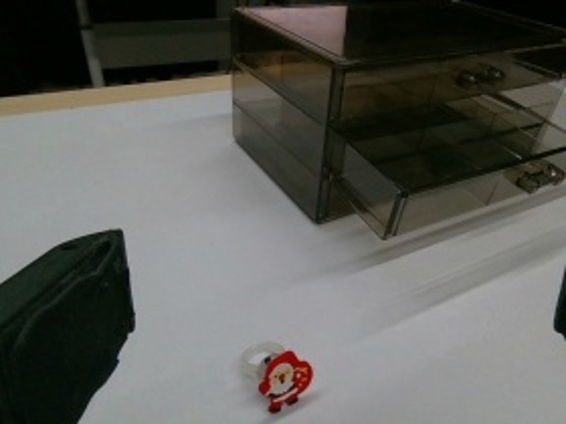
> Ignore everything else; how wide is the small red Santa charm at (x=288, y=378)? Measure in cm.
around 2.4 centimeters
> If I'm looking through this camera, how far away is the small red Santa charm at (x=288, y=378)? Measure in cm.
around 18.3 centimeters
